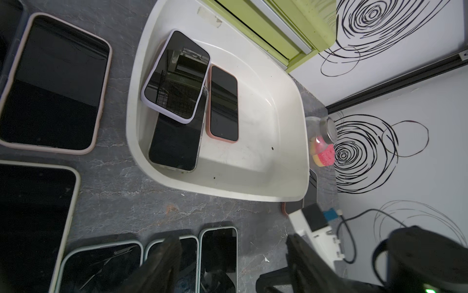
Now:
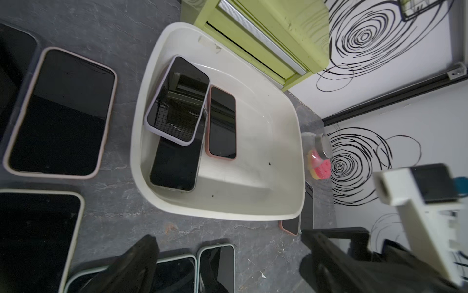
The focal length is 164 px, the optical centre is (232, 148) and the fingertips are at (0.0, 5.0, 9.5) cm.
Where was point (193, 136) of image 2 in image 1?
[193, 113]
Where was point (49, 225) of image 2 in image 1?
[43, 199]
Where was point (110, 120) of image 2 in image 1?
[105, 95]
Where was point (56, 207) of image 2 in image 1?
[50, 181]
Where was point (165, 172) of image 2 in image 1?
[164, 151]
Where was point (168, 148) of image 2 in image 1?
[167, 126]
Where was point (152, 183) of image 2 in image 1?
[151, 160]
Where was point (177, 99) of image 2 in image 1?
[176, 81]
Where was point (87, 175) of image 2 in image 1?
[83, 150]
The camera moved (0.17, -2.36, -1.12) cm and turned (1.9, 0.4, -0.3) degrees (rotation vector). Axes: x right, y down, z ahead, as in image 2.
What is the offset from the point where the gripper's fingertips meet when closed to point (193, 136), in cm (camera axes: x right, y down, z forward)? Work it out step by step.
Same point in image 1: (193, 113)
Lens distortion: small, but non-square pixels can throw off triangulation
Estimated depth ~ 27.0 cm
Right of the camera ~ -6.4 cm
Down from the camera ~ -1.8 cm
From the fingertips = (right, down, depth) - fingertips = (-6.4, -1.8, 27.0) - (0.0, 5.0, 9.5) = (-6.4, -6.8, 17.5) cm
Is that point where the fingertips would close? no
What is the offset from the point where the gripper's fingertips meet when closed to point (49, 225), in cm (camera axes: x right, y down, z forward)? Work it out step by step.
Same point in image 1: (43, 199)
Lens distortion: small, but non-square pixels can throw off triangulation
Estimated depth ~ 17.2 cm
Right of the camera ~ -19.3 cm
Down from the camera ~ 7.6 cm
From the fingertips = (right, down, depth) - fingertips = (-19.3, 7.6, 17.2) - (0.0, 5.0, 9.5) = (-19.3, 2.6, 7.7) cm
Is that point where the fingertips would close? no
